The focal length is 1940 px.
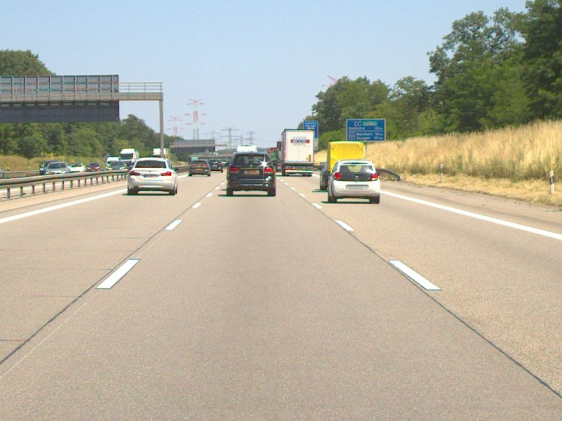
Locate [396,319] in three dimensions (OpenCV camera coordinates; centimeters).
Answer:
(108, 100, 1807)

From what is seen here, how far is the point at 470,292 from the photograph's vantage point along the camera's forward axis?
21.7 metres

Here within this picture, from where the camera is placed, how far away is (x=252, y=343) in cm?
1567

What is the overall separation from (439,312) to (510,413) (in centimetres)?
737

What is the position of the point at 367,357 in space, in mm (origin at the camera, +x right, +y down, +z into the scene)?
(647, 1097, 14598)

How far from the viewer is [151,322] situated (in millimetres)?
17648

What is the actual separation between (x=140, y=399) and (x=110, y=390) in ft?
1.61

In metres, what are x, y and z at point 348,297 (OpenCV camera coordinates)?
(0.72, 0.91, 20.65)

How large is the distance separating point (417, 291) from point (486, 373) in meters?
8.21

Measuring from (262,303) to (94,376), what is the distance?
21.8 ft

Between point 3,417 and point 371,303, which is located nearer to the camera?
point 3,417

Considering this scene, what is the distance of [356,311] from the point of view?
1894 centimetres

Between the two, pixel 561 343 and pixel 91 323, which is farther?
pixel 91 323

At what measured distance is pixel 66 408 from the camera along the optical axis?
11.7m

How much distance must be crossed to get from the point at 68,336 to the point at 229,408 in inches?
181

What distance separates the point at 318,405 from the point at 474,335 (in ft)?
15.8

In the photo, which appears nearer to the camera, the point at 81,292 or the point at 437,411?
the point at 437,411

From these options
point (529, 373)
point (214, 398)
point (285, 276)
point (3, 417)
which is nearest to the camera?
point (3, 417)

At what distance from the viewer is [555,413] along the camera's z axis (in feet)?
37.9

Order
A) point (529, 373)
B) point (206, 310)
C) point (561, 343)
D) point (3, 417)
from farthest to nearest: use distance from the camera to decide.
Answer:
point (206, 310) → point (561, 343) → point (529, 373) → point (3, 417)

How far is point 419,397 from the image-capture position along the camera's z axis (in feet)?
40.2

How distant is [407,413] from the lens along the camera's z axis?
11.5m

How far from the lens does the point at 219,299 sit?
20218mm
